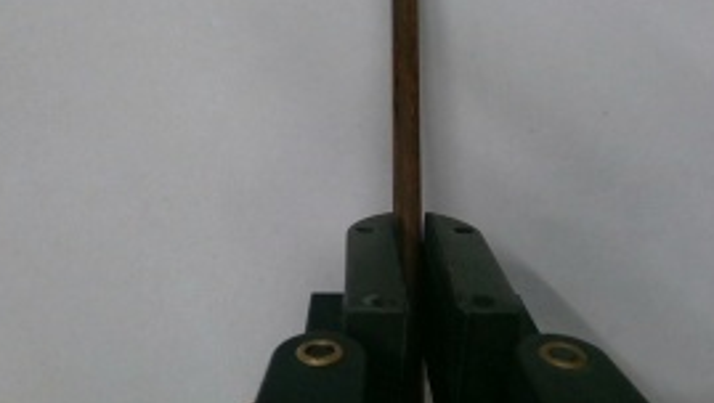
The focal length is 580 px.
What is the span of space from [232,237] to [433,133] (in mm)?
48

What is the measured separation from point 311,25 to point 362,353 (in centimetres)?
9.3

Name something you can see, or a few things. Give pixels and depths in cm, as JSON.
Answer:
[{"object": "chopstick", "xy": [404, 59], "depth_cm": 13.1}]

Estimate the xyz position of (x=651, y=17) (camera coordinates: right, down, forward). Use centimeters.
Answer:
(6.6, -4.1, 13.0)

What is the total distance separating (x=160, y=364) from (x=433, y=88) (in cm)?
8.2

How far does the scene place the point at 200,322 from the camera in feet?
0.379

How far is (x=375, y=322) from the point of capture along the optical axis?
0.238 ft

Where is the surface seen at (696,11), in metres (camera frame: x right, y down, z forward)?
(0.075, -0.042, 0.129)

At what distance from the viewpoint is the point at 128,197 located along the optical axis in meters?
0.127

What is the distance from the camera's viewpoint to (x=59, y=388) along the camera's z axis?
0.373ft

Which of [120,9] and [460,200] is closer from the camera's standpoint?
[460,200]

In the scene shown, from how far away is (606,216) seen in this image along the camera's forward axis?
0.377 ft

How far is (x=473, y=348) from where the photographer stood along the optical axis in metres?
0.072

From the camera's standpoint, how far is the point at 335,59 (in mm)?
135

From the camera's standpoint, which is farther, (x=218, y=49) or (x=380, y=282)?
(x=218, y=49)

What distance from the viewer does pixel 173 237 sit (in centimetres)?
12.3

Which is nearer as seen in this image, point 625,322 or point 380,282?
point 380,282
